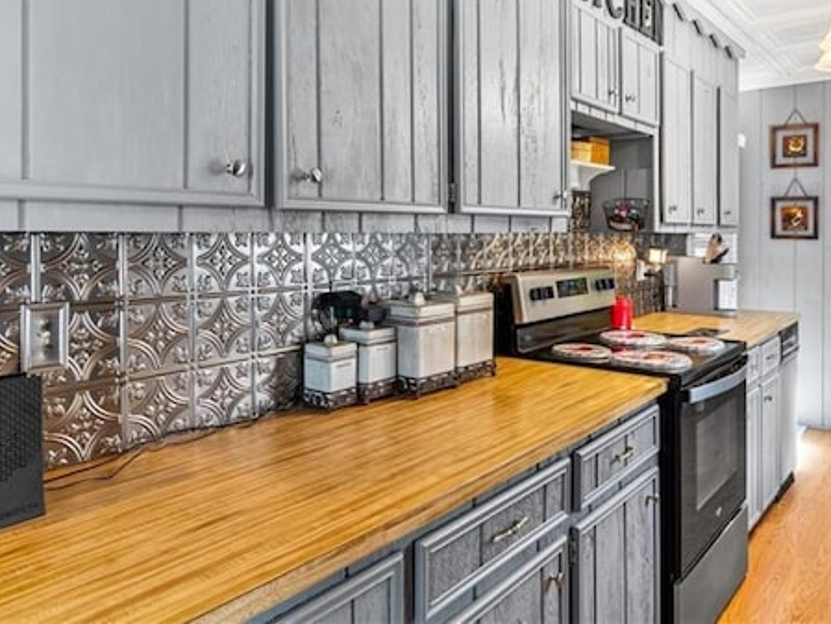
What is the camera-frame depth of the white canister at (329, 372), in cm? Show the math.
Edge pixels: (330, 335), (330, 409)
True span across the view ≈ 18.5 cm
Span in the image = 409 - 335 = 74 px
Focal length ≈ 670 px
Depth = focal length × true span / span in the image = 670 × 18.5 / 74 = 167.5 cm
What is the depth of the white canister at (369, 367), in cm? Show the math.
Edge pixels: (367, 322), (367, 403)
True span across the view ≈ 21.0 cm
Span in the image = 403 - 322 = 81 px
Depth = focal length × true span / span in the image = 670 × 21.0 / 81 = 173.7 cm
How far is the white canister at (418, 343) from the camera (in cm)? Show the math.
Edge pixels: (419, 292), (419, 394)
True span across the view ≈ 27.4 cm
Span in the image = 394 - 292 = 102 px
Depth = focal length × true span / span in the image = 670 × 27.4 / 102 = 180.0 cm
